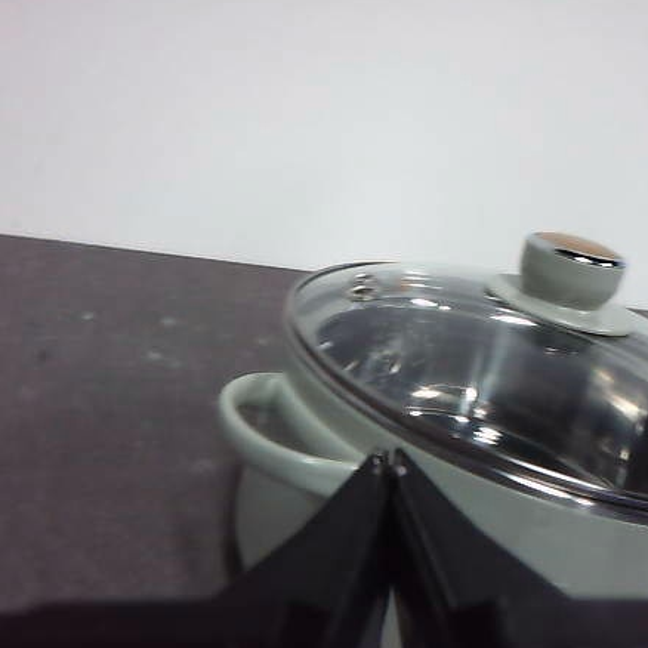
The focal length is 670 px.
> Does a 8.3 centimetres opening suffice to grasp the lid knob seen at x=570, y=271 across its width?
yes
